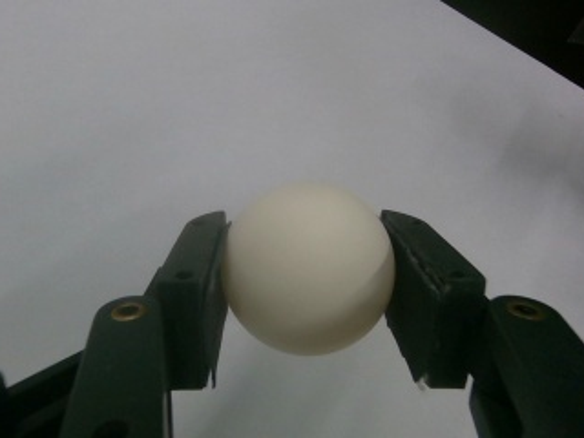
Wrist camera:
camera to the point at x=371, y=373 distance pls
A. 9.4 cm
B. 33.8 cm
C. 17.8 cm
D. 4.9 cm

C

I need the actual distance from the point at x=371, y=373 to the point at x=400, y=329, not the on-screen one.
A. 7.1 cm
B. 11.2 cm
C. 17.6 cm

B

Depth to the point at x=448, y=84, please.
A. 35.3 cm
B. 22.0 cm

A

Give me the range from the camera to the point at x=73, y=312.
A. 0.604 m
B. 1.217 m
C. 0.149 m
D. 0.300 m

C

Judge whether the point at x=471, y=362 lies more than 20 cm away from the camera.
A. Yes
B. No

B

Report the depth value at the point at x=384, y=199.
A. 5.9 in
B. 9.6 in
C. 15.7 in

B

